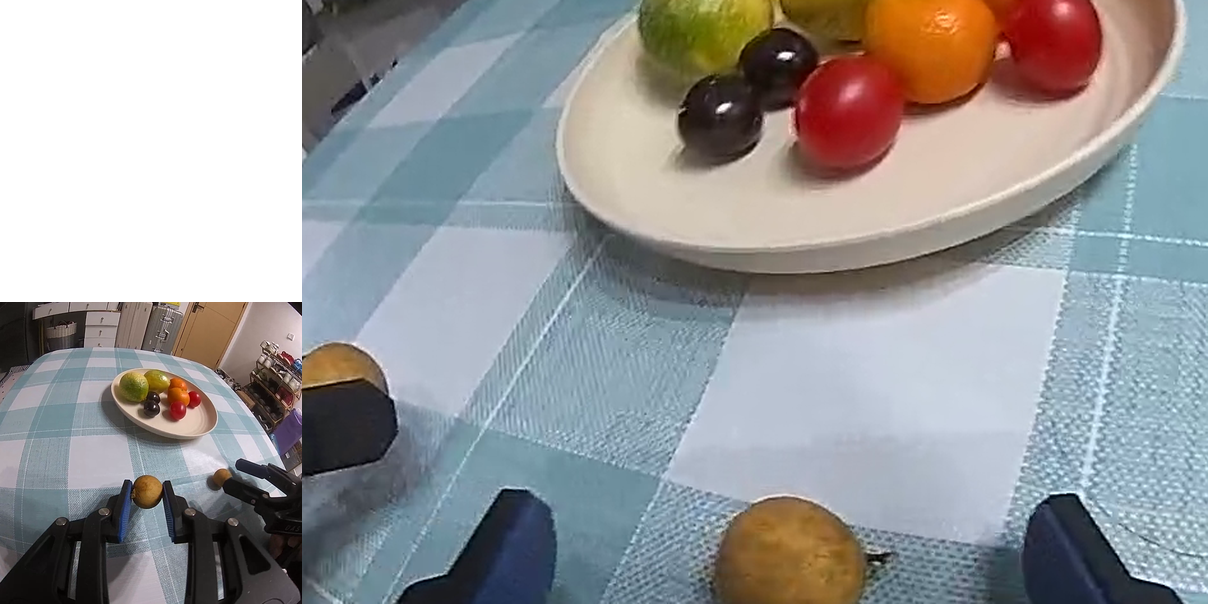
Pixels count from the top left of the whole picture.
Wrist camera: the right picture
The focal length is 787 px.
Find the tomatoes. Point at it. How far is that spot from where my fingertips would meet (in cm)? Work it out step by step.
Where the fingertips would meet: pixel (793, 529), depth ≈ 12.9 cm
Tomatoes: pixel (849, 114), depth ≈ 20.0 cm
Ahead = object depth - fingertip depth = 20.0 - 12.9 = 7.1 cm
Right of the fingertips ≈ 1.5 cm
Down from the fingertips ≈ -8.8 cm
Total distance = √(ahead² + right² + down²) = √(7.1² + 1.5² + (-8.8)²) = 11.4 cm
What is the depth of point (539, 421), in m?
0.194
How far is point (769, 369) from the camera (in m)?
0.182
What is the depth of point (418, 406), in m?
0.212
